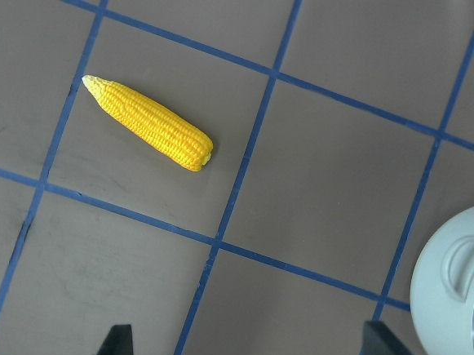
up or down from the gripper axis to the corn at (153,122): Up
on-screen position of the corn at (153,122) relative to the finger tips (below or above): Above
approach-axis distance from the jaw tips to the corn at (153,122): 30 cm
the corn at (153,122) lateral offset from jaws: Left 9 cm
